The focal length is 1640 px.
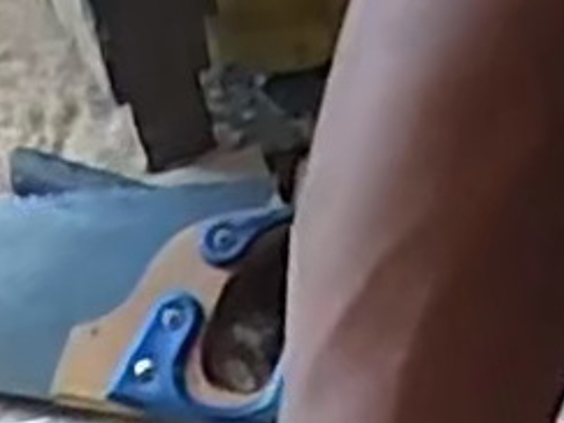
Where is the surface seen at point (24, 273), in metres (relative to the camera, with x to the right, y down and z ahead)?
(-0.117, 0.028, 0.746)

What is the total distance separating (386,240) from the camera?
14.35 inches

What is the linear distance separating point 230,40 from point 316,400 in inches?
19.23

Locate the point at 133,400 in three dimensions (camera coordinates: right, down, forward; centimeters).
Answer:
(-6.4, 8.2, 70.8)

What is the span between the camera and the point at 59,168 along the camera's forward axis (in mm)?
786

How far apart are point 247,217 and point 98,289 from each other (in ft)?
0.24

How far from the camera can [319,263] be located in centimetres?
37.6

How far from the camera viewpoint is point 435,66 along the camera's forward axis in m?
0.36

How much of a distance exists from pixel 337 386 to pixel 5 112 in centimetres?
51.5

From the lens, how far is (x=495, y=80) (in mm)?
355

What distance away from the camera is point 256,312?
0.76 metres

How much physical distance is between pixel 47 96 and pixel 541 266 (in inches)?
20.77

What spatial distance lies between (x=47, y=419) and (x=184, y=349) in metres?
0.07

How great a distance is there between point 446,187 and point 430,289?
23mm

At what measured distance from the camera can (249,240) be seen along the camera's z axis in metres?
0.73

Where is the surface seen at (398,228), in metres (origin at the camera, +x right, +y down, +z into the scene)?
(0.026, 0.004, 0.363)

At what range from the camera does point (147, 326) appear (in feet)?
2.36

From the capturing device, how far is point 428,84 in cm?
35.9
